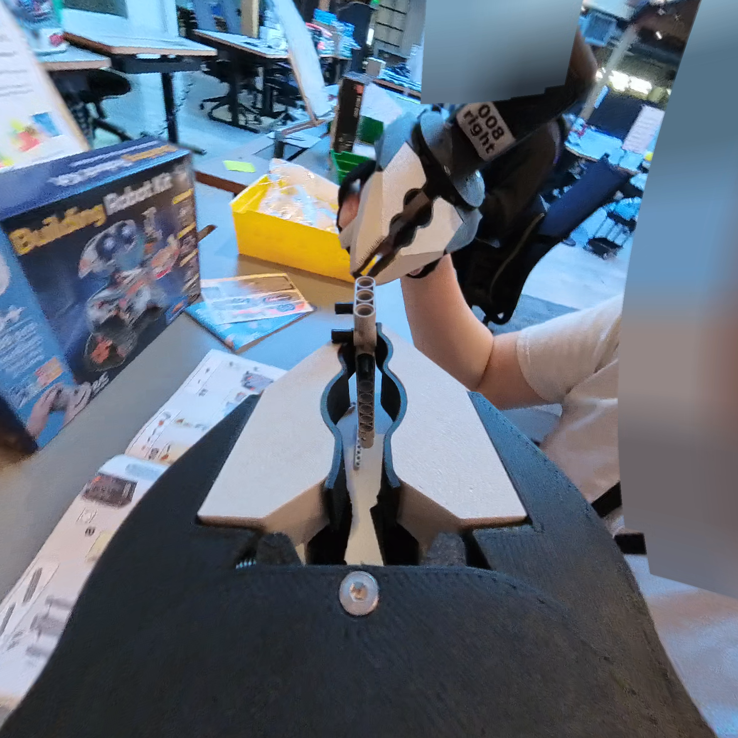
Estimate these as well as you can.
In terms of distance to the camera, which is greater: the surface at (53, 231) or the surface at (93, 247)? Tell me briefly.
The surface at (93, 247), by depth.

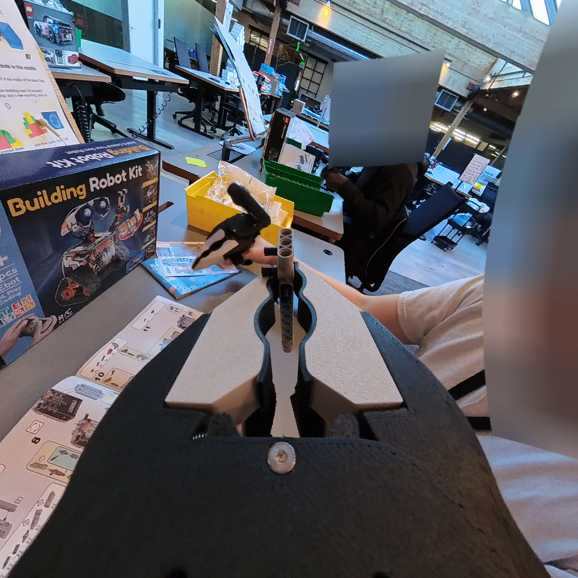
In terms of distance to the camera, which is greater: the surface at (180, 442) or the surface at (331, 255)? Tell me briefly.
The surface at (331, 255), by depth.

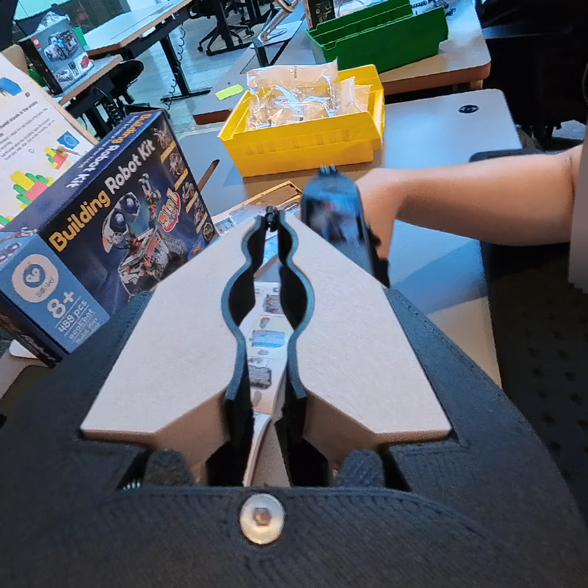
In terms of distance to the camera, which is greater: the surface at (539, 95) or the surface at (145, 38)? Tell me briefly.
The surface at (145, 38), by depth.

